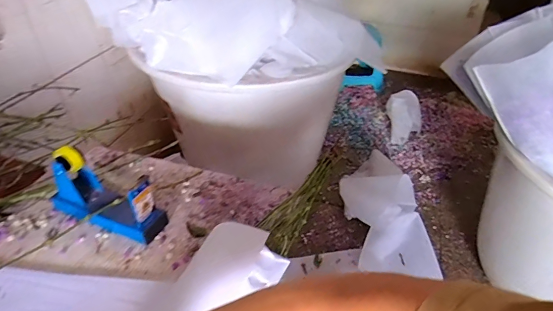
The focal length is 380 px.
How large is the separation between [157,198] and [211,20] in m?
0.535

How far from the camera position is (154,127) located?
4.647ft

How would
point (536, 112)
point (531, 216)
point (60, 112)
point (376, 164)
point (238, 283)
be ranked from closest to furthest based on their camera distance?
point (238, 283) → point (536, 112) → point (531, 216) → point (60, 112) → point (376, 164)

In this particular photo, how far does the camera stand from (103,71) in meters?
1.428

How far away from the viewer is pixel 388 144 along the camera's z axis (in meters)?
2.028

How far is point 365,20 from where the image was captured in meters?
2.682

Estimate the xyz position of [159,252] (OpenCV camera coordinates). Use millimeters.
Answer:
(-194, 161, 648)

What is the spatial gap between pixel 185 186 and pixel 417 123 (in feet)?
5.499

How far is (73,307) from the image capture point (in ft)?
1.838

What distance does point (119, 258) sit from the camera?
642mm

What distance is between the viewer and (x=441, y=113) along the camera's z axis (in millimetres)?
2245

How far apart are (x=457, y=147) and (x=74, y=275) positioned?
195.6 cm

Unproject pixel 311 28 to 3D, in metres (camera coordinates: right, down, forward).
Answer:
(0.102, -0.365, 1.102)

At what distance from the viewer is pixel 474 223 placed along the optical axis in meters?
1.550

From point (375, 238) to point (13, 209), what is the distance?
1.095m

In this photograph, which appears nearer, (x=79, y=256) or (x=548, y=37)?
(x=79, y=256)

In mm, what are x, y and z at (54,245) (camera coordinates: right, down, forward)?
(-369, 150, 659)

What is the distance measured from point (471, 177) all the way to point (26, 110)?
1.722 m

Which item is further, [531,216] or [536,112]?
[531,216]

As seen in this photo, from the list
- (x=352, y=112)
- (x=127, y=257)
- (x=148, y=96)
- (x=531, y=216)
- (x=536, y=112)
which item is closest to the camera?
(x=127, y=257)

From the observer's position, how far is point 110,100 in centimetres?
145.3

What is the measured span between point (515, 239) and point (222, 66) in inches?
38.86

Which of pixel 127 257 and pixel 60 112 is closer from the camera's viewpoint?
pixel 127 257
